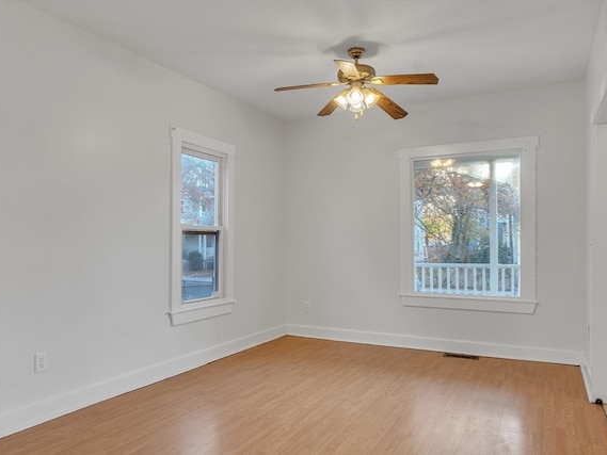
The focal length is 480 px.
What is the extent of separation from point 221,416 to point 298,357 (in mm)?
1668

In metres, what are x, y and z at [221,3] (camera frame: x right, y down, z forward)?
(-0.52, -1.43, 3.01)

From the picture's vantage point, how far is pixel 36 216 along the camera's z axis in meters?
3.01

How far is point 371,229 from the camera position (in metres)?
5.45

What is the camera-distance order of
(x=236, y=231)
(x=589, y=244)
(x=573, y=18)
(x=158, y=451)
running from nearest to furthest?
(x=158, y=451) → (x=573, y=18) → (x=589, y=244) → (x=236, y=231)

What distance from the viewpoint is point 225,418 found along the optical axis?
3144mm

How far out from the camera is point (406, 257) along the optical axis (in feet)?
17.2

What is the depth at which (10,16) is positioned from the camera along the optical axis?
2.88 meters

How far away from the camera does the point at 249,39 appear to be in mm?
3561

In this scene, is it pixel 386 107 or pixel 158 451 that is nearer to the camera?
pixel 158 451

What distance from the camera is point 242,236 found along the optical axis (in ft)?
16.9

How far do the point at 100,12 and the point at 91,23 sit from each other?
219 mm

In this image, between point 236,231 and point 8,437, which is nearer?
point 8,437

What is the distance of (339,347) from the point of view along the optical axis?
521 cm

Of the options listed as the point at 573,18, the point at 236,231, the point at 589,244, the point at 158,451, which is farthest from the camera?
the point at 236,231

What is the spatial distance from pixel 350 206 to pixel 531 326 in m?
2.25

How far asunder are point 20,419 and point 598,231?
413cm

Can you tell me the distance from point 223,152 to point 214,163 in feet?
0.46

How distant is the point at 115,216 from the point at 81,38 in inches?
51.0

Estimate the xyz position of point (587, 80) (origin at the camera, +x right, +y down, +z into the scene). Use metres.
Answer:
(2.51, -1.30, 4.27)

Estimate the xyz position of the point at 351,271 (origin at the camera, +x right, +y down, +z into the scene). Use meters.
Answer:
(0.56, 0.51, 5.56)

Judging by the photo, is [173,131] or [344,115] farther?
[344,115]

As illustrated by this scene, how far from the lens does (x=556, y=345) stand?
4588 millimetres
